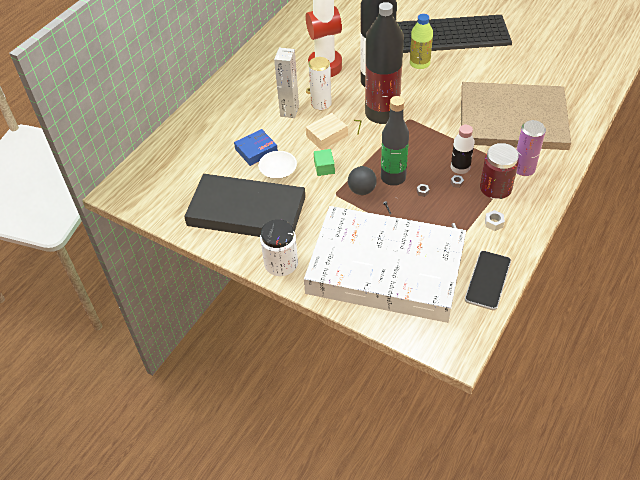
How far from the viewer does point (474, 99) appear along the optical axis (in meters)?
1.92

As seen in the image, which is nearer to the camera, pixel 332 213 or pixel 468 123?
pixel 332 213

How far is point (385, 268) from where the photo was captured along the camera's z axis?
1558mm

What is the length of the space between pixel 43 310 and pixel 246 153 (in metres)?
1.17

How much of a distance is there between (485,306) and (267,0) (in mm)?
1128

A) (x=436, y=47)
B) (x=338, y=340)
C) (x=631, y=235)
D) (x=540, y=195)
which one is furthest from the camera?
(x=631, y=235)

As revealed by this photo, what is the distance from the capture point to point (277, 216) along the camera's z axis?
1685 millimetres

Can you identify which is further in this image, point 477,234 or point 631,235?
point 631,235

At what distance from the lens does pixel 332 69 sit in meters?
2.01

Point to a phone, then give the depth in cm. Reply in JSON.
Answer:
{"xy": [488, 280], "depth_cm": 158.5}

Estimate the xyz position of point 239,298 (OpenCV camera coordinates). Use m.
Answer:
(-0.274, 0.199, 2.591)

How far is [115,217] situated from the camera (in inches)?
69.02

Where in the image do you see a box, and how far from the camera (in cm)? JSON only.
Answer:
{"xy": [287, 82], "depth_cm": 184.9}

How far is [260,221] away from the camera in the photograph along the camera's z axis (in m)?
1.68

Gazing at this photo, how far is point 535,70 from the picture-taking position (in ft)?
6.63

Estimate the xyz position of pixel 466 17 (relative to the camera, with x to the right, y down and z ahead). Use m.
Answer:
(0.415, -0.631, 2.157)

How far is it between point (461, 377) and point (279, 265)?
0.43 meters

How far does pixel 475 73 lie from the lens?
79.59 inches

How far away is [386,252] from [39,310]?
1503 millimetres
